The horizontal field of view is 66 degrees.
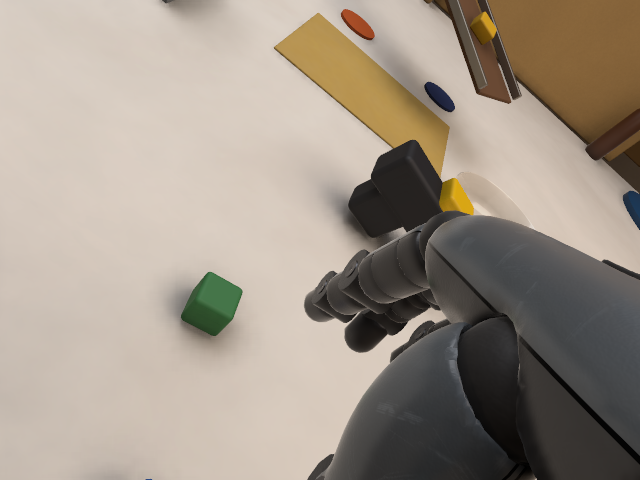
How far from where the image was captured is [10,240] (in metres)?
0.351

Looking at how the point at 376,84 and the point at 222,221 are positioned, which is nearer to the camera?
the point at 222,221

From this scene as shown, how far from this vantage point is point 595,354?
2.57 inches

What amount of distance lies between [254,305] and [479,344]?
1.226 ft

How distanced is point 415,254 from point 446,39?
4.608ft

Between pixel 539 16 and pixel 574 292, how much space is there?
1.704m

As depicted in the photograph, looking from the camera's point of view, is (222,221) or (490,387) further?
(222,221)

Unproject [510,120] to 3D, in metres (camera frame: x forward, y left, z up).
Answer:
(1.288, -0.499, 0.313)

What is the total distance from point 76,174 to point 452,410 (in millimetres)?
413

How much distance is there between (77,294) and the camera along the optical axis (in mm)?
357

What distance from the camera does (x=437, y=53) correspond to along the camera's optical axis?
1.251m

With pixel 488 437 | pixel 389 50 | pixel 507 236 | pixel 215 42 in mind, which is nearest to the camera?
pixel 488 437

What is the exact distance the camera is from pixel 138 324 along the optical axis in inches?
14.59

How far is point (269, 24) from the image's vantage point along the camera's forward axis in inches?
31.08

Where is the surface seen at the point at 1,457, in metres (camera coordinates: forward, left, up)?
(0.278, 0.180, -0.123)

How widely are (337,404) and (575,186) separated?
1111 mm

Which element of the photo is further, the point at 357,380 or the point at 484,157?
the point at 484,157

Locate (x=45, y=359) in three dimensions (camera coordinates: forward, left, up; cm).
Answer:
(32.0, 17.9, -7.8)

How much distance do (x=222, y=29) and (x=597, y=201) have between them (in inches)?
43.62

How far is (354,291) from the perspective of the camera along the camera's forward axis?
17.2cm

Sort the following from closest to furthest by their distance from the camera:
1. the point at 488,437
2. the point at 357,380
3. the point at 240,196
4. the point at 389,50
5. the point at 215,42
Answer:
the point at 488,437 → the point at 357,380 → the point at 240,196 → the point at 215,42 → the point at 389,50

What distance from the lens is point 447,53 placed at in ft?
4.283

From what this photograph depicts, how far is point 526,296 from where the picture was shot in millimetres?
83
